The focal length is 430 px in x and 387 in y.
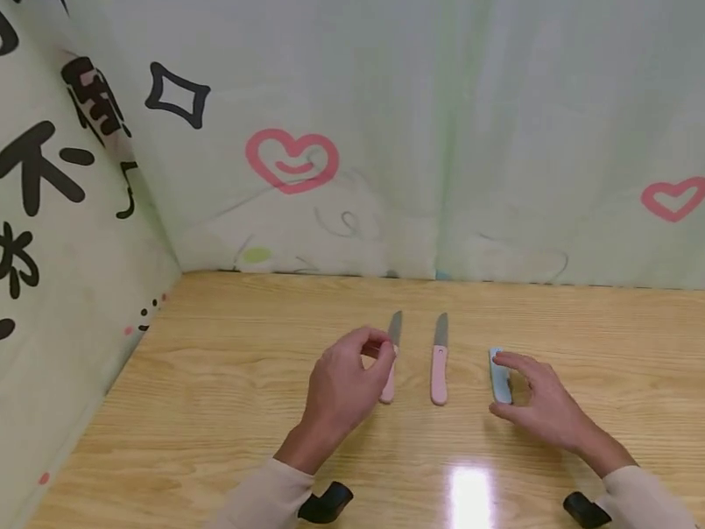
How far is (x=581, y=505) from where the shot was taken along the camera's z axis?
40.1cm

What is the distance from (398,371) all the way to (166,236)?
0.437 meters

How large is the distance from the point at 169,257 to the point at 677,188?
778 millimetres

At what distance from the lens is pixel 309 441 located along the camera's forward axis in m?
0.397

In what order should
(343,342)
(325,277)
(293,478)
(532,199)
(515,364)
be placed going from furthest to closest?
(325,277)
(532,199)
(515,364)
(343,342)
(293,478)

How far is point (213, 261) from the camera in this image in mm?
778

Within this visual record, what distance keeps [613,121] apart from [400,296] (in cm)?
41.2

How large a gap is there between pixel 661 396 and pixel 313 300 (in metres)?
0.540

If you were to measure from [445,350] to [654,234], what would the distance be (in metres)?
0.371

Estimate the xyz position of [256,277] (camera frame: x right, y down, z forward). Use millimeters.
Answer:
(-163, 27, 780)

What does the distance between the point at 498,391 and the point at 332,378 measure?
0.874ft

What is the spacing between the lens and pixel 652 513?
34.1 centimetres

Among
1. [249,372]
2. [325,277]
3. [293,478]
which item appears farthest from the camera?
[325,277]

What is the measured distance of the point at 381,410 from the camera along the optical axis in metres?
0.563

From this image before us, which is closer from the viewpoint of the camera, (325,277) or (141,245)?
(141,245)

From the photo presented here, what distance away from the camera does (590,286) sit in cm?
68.2

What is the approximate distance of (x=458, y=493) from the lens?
1.580 ft

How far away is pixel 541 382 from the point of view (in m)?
0.469

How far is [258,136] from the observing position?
23.41 inches

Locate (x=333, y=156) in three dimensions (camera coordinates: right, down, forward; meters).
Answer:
(-0.024, -0.165, 0.607)

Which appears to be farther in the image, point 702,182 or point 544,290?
point 544,290

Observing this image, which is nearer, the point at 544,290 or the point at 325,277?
the point at 544,290

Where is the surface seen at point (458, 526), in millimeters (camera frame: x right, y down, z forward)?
(120, 333, 465)
